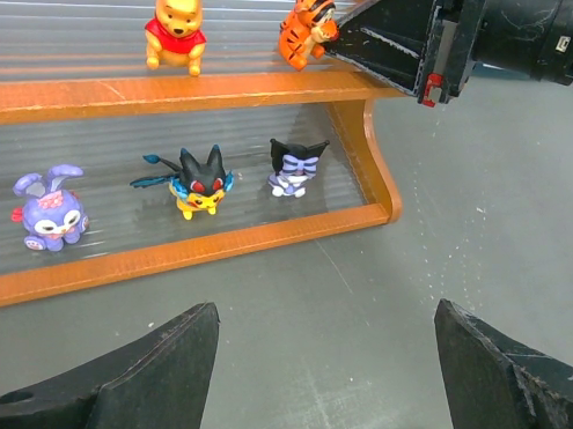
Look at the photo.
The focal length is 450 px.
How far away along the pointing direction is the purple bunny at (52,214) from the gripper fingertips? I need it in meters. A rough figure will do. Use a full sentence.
In the pointing direction, the distance still to close between the jaws and the purple bunny at (52,214) is 0.12 m.
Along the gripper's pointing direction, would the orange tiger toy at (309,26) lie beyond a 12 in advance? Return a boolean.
false
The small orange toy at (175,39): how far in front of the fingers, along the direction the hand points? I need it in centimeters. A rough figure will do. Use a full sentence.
To be level with the small orange toy at (175,39), the gripper must still advance 16 cm.
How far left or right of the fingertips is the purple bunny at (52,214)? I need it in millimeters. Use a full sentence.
The side-to-side move that centers the gripper on the purple bunny at (52,214) is 174 mm left.
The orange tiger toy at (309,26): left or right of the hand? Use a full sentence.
The side of the gripper that the orange tiger toy at (309,26) is on is the left.
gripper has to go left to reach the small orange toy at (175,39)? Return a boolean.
true
